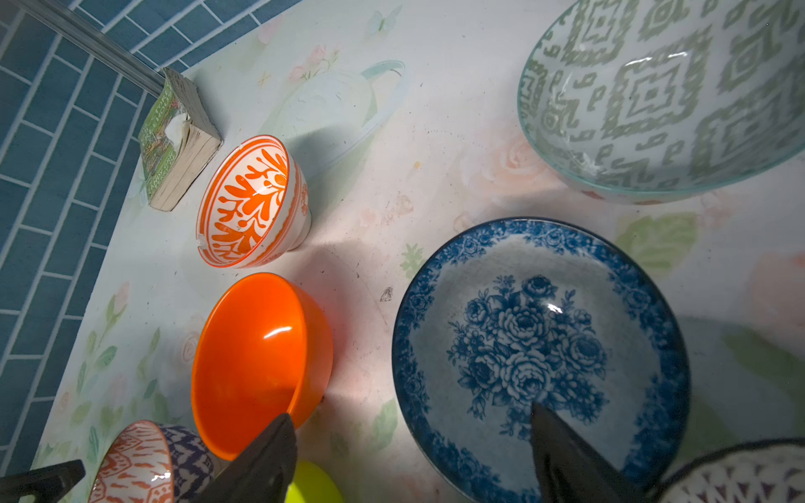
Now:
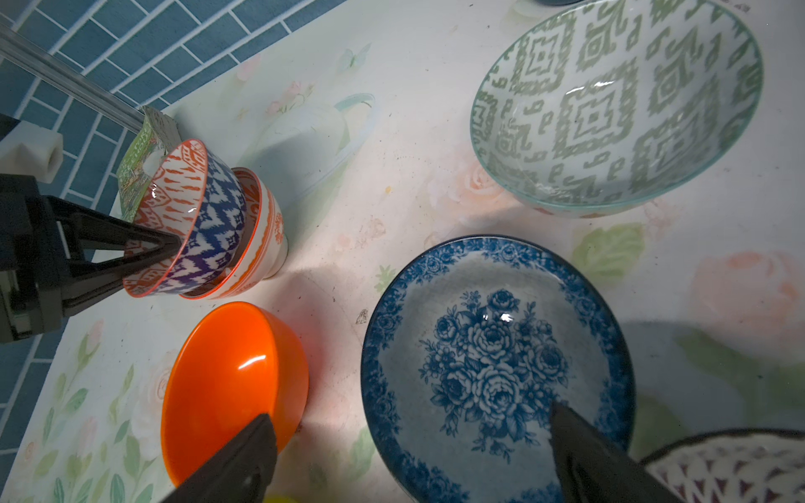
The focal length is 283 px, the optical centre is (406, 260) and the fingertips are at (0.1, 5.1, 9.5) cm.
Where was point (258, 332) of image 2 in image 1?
[286, 304]
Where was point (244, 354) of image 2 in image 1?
[270, 325]
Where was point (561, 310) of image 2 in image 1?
[605, 301]
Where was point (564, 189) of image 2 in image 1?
[613, 172]
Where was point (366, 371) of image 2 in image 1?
[397, 350]
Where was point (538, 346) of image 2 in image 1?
[574, 336]
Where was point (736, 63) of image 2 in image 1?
out of view
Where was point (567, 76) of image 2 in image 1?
[626, 45]
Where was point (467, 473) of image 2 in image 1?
[496, 456]
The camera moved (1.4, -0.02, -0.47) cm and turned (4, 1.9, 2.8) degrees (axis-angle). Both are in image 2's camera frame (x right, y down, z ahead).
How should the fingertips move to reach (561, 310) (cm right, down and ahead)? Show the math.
Same point in image 1: (605, 301)
Lens distortion: small
Without the rotation = (605, 301) rotated by (-4, -1.9, -2.8) degrees = (596, 311)
Shift in x = 596 - 561 = 35 px
Pixels from centre = 596 - 406 = 190 px
Depth = (focal length * move right - pixels from centre * move ahead) / shift = (283 * 1.4 - 190 * (-0.47)) / 35 = (396.2 - (-89.3)) / 35 = 485.5 / 35 = 13.9 cm
Right of the camera ~ 7.6 cm
Down from the camera ~ 2.3 cm
From the fingertips = (right, down, depth) - fingertips = (7.6, 2.3, 13.9) - (0.1, 5.1, 9.5) = (7.5, -2.8, 4.4) cm
Is that point where the fingertips would close? no
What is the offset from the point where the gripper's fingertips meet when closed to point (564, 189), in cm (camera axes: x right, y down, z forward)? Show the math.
Same point in image 1: (613, 172)
Lens distortion: small
Without the rotation = (613, 172) rotated by (-4, -1.9, -2.8) degrees = (591, 186)
Shift in x = 591 - 564 = 27 px
Pixels from centre = 591 - 406 = 185 px
Depth = (focal length * move right - pixels from centre * move ahead) / shift = (283 * 1.4 - 185 * (-0.47)) / 27 = (396.2 - (-86.95)) / 27 = 483.15 / 27 = 17.9 cm
Right of the camera ~ 10.0 cm
Down from the camera ~ -4.2 cm
From the fingertips = (right, down, depth) - fingertips = (10.0, -4.2, 17.9) - (0.1, 5.1, 9.5) = (9.9, -9.3, 8.4) cm
Is that point where the fingertips would close? no
